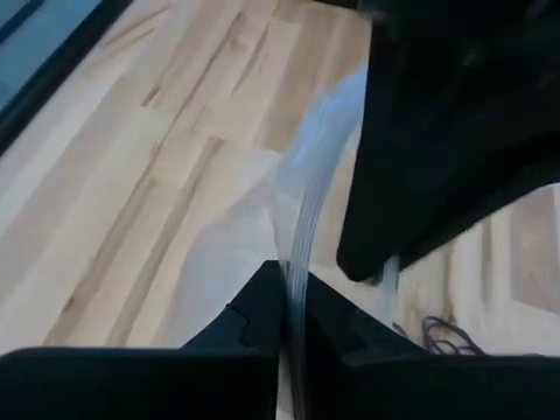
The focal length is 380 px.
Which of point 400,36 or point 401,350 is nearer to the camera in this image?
point 401,350

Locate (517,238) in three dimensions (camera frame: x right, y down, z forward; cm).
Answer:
(21.8, 2.7, 36.8)

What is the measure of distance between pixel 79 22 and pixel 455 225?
49.5cm

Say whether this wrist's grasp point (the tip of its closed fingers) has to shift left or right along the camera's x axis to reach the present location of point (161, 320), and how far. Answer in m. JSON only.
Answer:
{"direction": "left", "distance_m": 0.094}

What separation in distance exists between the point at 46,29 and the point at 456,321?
1.970 meters

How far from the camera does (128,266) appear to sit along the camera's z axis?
1.016 ft

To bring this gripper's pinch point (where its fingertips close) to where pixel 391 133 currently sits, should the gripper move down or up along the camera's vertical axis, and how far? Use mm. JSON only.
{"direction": "up", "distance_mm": 41}

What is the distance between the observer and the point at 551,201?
39.5 cm

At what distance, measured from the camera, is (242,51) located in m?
0.467

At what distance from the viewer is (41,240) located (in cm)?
31.1

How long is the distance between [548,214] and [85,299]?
0.433m

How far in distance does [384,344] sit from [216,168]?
32.6 cm

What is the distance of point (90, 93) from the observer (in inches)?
15.92

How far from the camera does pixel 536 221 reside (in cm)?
38.0

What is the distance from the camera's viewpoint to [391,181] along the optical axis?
10.7 cm

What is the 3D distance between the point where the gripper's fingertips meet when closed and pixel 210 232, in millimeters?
233

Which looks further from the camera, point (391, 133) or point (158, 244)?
point (158, 244)

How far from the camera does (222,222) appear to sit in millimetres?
342

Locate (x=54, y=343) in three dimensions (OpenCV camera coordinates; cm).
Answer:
(-17.2, 10.2, 27.1)

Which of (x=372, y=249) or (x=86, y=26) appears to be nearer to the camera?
(x=372, y=249)

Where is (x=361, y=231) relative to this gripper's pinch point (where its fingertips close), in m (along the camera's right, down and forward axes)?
(0.024, -0.013, 0.007)

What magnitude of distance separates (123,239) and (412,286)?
25.3 centimetres

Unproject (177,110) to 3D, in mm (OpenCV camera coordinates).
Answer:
(-112, -109, 405)

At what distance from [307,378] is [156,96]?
1.312 ft

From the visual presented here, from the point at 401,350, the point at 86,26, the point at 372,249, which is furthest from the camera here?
the point at 86,26

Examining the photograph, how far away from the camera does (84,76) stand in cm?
41.7

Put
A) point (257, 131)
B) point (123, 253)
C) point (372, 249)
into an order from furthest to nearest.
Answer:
point (257, 131) → point (123, 253) → point (372, 249)
